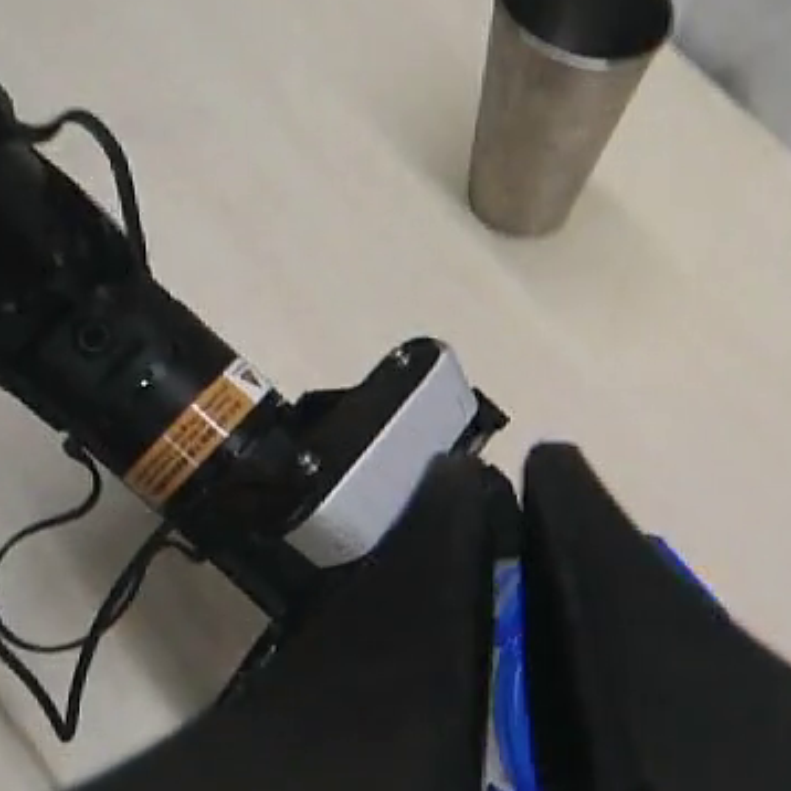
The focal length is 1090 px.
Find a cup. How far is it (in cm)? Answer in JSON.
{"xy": [584, 14], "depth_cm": 58.1}
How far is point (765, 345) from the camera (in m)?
0.63
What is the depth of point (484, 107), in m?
0.57
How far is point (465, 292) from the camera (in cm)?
61.1
